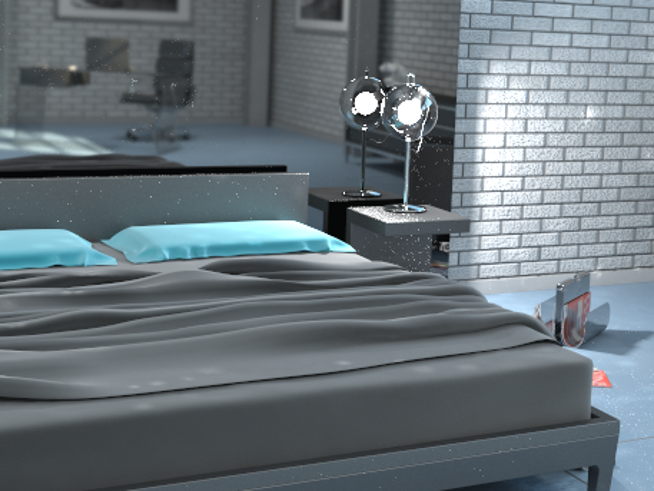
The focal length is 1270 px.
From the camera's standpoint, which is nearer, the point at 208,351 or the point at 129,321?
the point at 208,351

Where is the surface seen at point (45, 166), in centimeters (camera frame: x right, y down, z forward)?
(-110, -32, 516)

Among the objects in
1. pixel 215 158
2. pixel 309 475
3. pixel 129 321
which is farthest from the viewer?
pixel 215 158

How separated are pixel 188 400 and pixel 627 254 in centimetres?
394

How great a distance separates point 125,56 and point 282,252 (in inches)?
41.9

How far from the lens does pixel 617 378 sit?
4859 mm

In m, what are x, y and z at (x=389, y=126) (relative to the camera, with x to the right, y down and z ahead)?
(0.27, -0.51, 5.43)

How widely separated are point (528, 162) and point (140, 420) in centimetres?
357

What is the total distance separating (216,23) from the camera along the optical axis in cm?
532

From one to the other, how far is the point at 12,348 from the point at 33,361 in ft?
0.47

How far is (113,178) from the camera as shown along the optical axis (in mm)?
5125

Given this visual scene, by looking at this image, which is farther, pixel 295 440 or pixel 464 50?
pixel 464 50

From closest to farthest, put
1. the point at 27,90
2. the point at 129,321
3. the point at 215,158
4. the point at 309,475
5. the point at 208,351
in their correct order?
1. the point at 309,475
2. the point at 208,351
3. the point at 129,321
4. the point at 27,90
5. the point at 215,158

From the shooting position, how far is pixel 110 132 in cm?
523

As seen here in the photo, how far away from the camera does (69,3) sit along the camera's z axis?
507 cm

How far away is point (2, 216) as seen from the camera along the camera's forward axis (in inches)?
196

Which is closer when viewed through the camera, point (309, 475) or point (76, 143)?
point (309, 475)

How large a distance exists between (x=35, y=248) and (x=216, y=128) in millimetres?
1098

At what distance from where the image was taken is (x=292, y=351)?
350 cm

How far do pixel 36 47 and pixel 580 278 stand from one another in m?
2.44

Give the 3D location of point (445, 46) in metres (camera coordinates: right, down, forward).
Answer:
(0.54, -0.91, 5.76)

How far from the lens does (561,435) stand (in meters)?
3.46

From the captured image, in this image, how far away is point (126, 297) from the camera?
4013 mm
